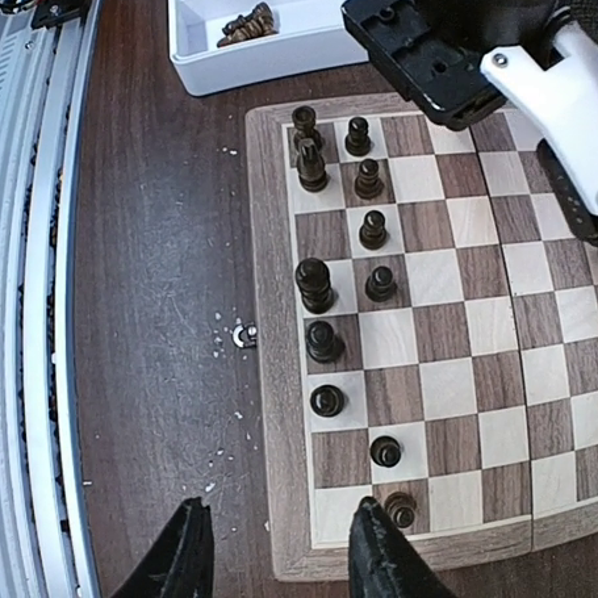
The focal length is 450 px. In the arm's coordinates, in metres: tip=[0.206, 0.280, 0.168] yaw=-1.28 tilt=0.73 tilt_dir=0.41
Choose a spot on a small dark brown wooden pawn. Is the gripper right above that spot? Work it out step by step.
Small dark brown wooden pawn: pixel (368, 187)
Where the gripper would land: (307, 462)
Gap right in the picture ≈ 0.039 m
Gap up in the picture ≈ 0.146 m
Picture right, in the arm's axes = (cos(yaw), sin(yaw)) = (cos(-1.28), sin(-1.28)) = (0.287, -0.958)
Picture up, in the arm's axes = (-sin(yaw), cos(yaw)) = (0.958, 0.287)
Move = gap right × picture right + gap up × picture up = 0.039 × (0.287, -0.958) + 0.146 × (0.958, 0.287) = (0.151, 0.005) m
Target = tip + move = (0.206, 0.280) + (0.151, 0.005) = (0.357, 0.285) m
Length of the move = √(0.151² + 0.005²) = 0.151 m
Lined up (within 0.02 m)? 0.151 ≥ 0.02, so no
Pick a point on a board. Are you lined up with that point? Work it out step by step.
Board: pixel (485, 367)
Where the gripper would land: (307, 462)
Gap right in the picture ≈ 0.097 m
Gap up in the picture ≈ 0.044 m
Picture right, in the arm's axes = (cos(yaw), sin(yaw)) = (cos(-1.28), sin(-1.28)) = (0.287, -0.958)
Picture up, in the arm's axes = (-sin(yaw), cos(yaw)) = (0.958, 0.287)
Move = gap right × picture right + gap up × picture up = 0.097 × (0.287, -0.958) + 0.044 × (0.958, 0.287) = (0.070, -0.080) m
Target = tip + move = (0.206, 0.280) + (0.070, -0.080) = (0.276, 0.200) m
Length of the move = √(0.070² + (-0.080)²) = 0.106 m
Lined up (within 0.02 m)? 0.106 ≥ 0.02, so no
